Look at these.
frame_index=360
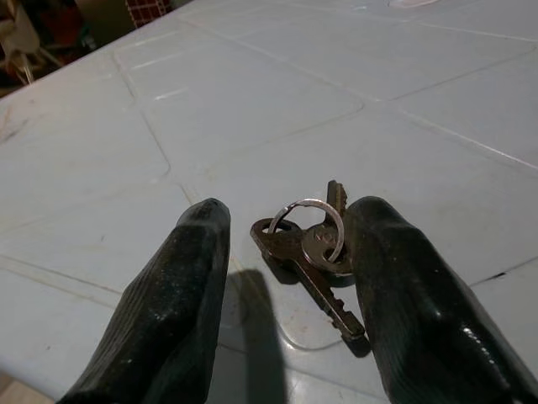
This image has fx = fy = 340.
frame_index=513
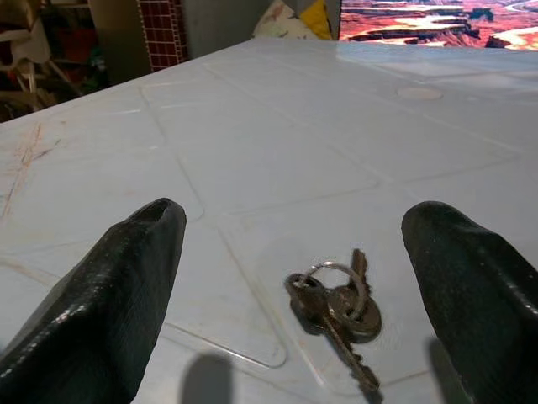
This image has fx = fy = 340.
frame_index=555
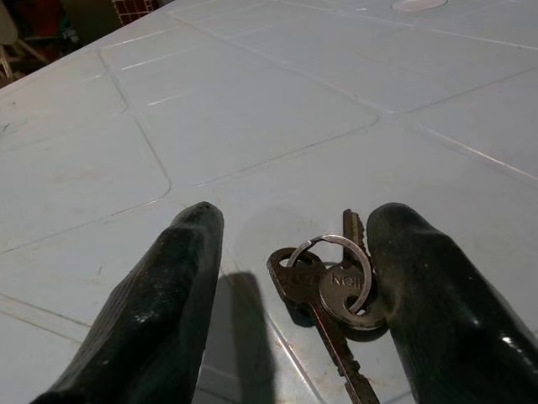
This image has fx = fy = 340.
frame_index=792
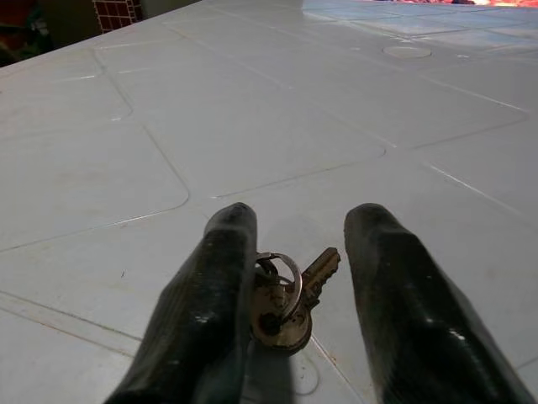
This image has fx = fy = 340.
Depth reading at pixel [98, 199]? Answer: 15.7 cm
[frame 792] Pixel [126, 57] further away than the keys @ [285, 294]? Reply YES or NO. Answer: YES
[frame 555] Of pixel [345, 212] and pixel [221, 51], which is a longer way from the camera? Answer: pixel [221, 51]
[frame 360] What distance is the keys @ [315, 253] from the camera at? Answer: 10.5 cm
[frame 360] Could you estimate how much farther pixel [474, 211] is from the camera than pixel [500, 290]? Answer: 2.4 cm
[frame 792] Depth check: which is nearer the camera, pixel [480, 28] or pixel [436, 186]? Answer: pixel [436, 186]
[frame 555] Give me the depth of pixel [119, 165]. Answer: 17.9 cm
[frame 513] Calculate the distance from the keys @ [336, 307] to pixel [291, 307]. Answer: 1.8 cm
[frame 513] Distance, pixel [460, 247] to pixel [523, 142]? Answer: 24.8 cm
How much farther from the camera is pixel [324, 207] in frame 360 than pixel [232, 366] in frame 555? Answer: 2.0 cm
